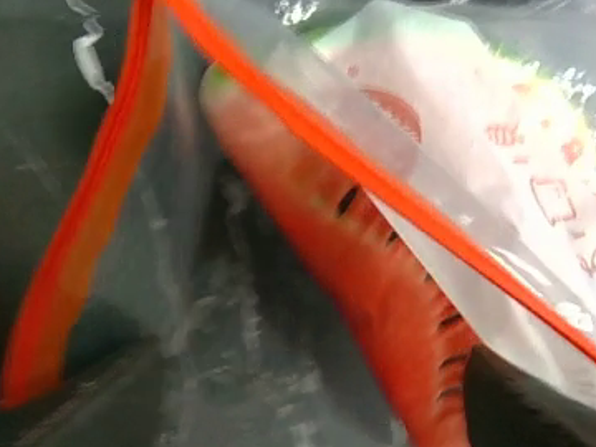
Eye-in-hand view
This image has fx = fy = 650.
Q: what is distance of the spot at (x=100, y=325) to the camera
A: Roughly 14.0 centimeters from the viewpoint.
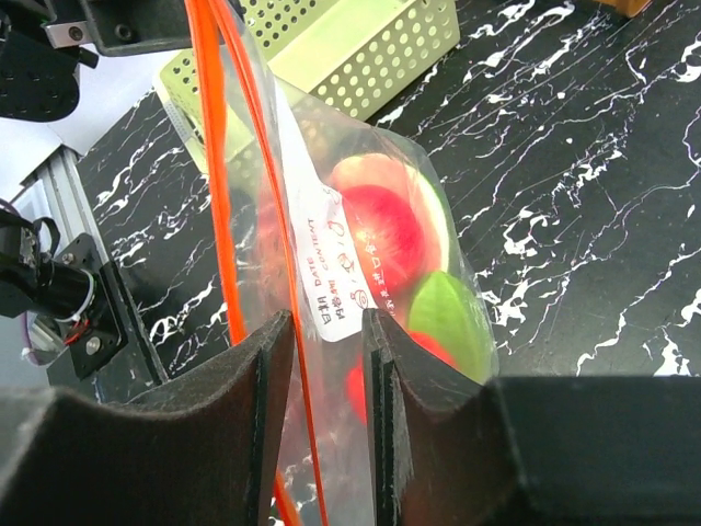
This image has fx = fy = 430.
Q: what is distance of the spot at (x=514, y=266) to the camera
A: Roughly 33.0 centimeters from the viewpoint.
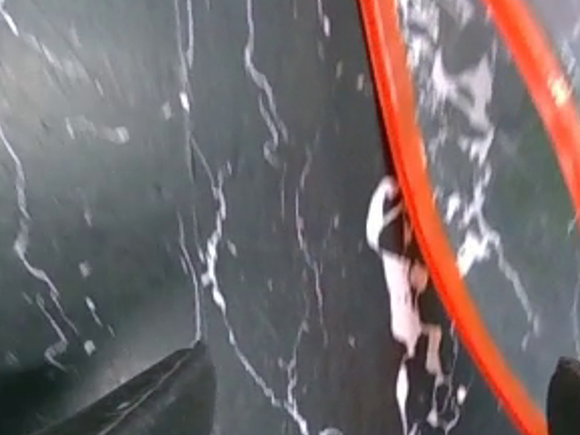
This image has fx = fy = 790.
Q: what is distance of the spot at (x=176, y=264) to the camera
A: Roughly 18.6 centimeters from the viewpoint.
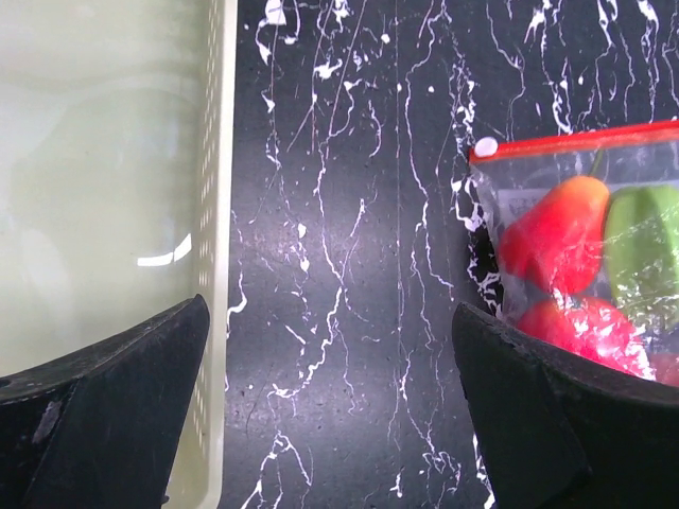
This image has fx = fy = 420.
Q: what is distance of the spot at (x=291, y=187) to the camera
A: Roughly 26.6 centimeters from the viewpoint.
